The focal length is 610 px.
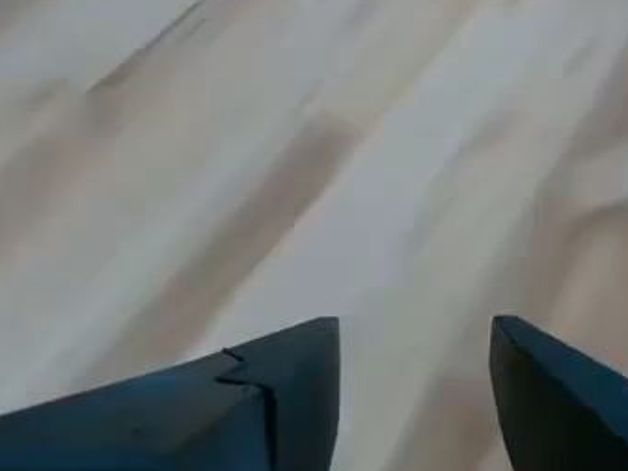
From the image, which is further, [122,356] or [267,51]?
[267,51]

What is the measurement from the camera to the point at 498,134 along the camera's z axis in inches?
12.85

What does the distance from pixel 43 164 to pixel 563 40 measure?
30.5cm

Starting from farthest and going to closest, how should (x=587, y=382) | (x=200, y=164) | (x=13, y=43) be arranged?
(x=13, y=43) > (x=200, y=164) > (x=587, y=382)

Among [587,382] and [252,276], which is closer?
[587,382]

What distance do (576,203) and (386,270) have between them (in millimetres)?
112

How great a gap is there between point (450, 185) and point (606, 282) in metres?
0.09

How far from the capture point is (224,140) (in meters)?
0.31

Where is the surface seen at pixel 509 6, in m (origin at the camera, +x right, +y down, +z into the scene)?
(0.125, -0.146, 0.375)

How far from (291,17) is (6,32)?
15.3 cm

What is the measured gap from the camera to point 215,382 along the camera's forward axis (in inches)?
2.73

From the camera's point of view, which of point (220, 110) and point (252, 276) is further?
point (220, 110)

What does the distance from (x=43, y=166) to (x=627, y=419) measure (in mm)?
288

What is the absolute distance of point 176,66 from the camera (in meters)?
0.33

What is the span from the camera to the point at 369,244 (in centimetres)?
29.0

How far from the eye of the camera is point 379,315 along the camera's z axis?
0.896 ft

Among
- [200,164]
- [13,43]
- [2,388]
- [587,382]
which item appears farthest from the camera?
[13,43]

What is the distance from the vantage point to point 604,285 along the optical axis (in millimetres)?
289

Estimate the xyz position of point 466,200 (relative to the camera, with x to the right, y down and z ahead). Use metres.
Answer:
(0.079, -0.018, 0.305)

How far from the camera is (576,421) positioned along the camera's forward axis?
0.227 ft

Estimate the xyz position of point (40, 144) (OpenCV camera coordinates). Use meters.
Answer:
(-0.131, -0.044, 0.301)

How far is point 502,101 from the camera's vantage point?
0.34m

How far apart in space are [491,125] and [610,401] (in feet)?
0.92
